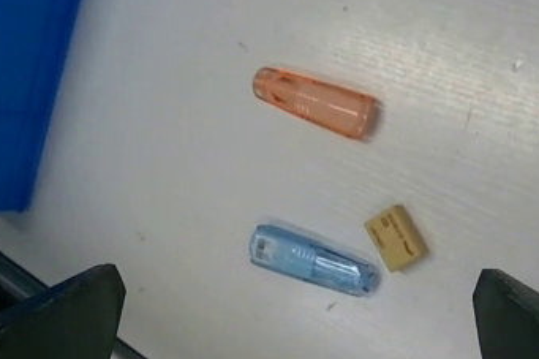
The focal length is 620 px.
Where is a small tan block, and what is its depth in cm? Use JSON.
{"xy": [391, 230], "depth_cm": 34.7}
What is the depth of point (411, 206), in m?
0.352
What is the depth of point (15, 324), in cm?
10.3
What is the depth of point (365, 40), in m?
0.362
